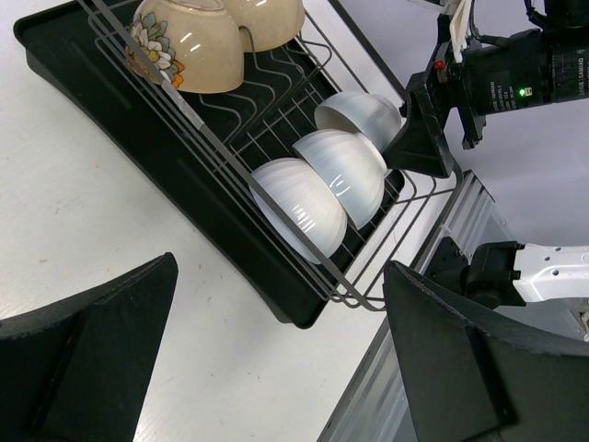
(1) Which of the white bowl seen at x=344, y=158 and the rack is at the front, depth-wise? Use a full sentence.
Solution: Of the white bowl seen at x=344, y=158 and the rack, the camera is closer to the white bowl.
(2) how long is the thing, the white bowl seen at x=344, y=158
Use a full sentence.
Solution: The longest visible dimension of the white bowl seen at x=344, y=158 is 10.1 cm.
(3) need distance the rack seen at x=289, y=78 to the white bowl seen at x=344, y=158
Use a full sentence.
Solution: The distance of the rack seen at x=289, y=78 from the white bowl seen at x=344, y=158 is about 16.9 cm.
